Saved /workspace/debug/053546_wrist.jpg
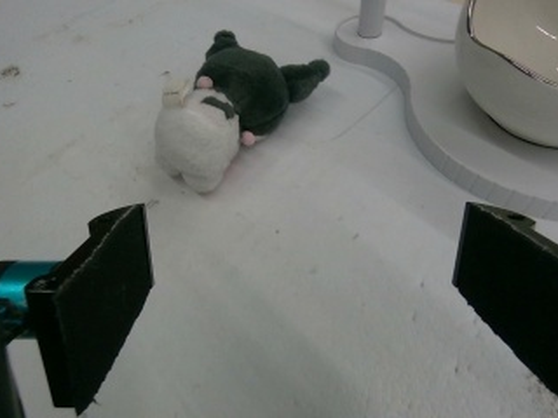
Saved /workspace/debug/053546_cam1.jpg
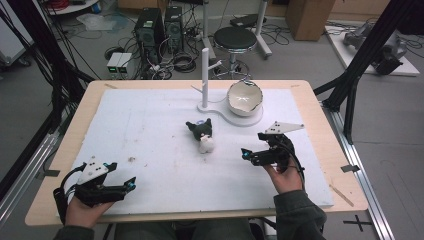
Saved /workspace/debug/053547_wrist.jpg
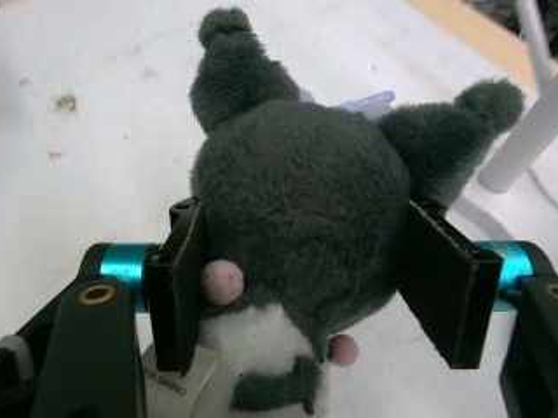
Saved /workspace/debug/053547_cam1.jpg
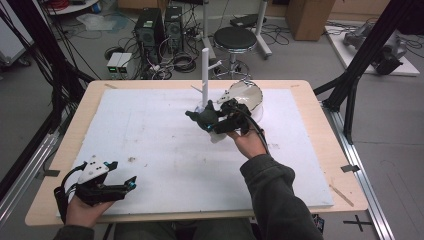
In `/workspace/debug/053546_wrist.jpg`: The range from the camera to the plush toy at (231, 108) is 21.9 centimetres.
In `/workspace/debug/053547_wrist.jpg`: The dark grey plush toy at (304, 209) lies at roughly 7.0 centimetres from the camera.
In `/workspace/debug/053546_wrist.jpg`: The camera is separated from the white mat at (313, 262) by 20.6 centimetres.
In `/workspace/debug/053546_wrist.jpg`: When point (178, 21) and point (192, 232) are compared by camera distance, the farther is point (178, 21).
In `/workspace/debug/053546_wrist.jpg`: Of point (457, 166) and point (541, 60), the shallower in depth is point (457, 166).
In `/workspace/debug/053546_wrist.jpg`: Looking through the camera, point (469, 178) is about 22.8 centimetres away.
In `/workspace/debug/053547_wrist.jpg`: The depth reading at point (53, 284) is 22.4 centimetres.
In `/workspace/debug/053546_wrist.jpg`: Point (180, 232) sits 22.1 centimetres from the camera.
